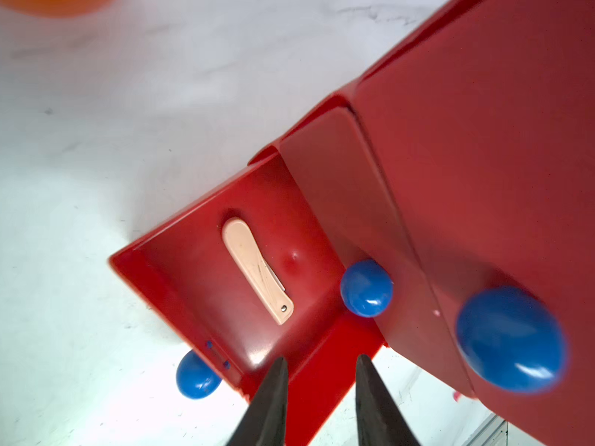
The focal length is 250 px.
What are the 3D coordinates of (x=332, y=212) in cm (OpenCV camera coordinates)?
(2.2, -0.6, 15.1)

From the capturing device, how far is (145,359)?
190 mm

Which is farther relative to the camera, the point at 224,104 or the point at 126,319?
the point at 224,104

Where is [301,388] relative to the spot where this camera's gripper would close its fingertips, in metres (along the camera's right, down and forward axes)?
(-0.001, 0.088, 0.129)

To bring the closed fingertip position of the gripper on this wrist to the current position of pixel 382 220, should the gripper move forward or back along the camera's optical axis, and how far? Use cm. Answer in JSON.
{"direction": "forward", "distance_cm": 2.3}

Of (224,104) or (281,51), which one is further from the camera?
(281,51)

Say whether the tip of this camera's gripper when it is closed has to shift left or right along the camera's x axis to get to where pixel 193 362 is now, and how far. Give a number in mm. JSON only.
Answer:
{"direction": "left", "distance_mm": 73}

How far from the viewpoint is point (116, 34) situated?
17.3 centimetres

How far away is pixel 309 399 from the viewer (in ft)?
0.691

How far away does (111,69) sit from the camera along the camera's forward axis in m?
0.173

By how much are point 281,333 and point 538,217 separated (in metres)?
0.219

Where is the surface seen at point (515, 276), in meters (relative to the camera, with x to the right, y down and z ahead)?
(0.074, 0.017, 0.081)

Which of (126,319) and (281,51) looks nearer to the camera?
(126,319)

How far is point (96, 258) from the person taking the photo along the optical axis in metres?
0.174

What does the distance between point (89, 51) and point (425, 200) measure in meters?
0.218

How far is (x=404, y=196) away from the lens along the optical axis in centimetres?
10.0

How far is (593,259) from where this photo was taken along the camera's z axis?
2.40 inches

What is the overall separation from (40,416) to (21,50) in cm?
20.6

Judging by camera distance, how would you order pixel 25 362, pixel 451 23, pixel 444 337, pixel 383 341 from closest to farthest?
1. pixel 451 23
2. pixel 444 337
3. pixel 25 362
4. pixel 383 341

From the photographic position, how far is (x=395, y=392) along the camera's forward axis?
1.086 feet

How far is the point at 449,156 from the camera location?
0.076 metres

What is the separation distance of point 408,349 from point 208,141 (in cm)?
21.4

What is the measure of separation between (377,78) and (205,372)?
18.3 cm

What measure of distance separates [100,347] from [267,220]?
0.144 m

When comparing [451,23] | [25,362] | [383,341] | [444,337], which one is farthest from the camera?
[383,341]

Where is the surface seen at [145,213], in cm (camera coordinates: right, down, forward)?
(-10.9, -0.7, 18.6)

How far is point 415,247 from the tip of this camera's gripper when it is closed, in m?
0.065
